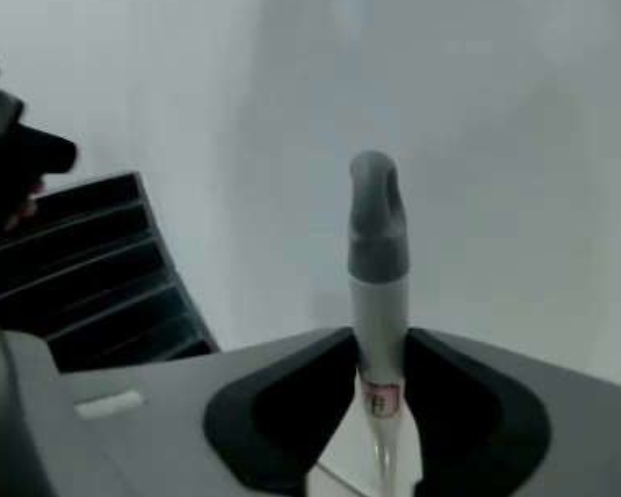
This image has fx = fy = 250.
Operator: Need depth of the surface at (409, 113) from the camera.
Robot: I'd say 14.5 cm.
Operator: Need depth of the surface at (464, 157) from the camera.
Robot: I'd say 13.0 cm.
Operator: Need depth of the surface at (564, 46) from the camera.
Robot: I'd say 5.9 cm.
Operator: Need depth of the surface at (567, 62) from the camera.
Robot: I'd say 6.2 cm.
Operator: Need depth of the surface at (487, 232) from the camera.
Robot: I'd say 13.5 cm.
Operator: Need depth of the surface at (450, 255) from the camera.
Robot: I'd say 16.1 cm.
